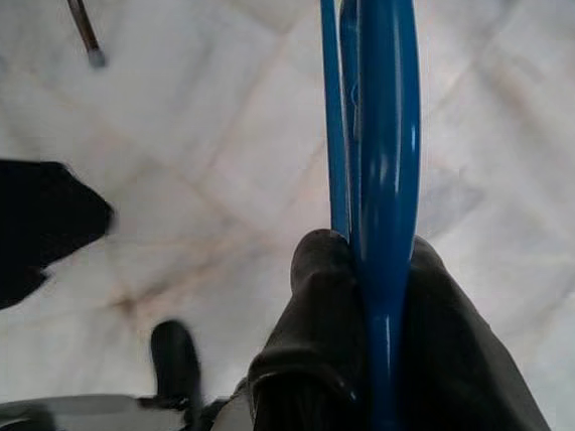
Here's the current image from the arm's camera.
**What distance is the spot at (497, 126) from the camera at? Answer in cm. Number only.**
65.2

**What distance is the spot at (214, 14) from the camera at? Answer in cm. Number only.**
70.2

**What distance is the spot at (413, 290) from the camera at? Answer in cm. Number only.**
6.6

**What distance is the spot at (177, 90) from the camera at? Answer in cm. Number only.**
69.8

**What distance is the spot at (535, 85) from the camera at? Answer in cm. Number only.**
65.0

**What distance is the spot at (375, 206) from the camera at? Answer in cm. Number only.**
6.3

